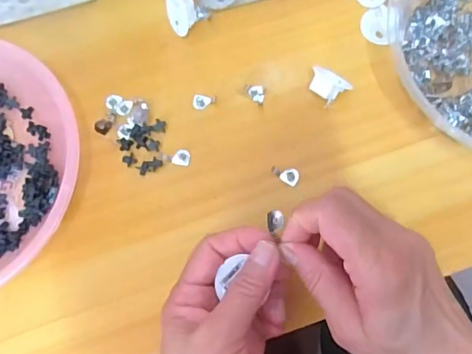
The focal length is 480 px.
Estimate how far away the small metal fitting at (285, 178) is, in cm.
34.7
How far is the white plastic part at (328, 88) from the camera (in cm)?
35.7
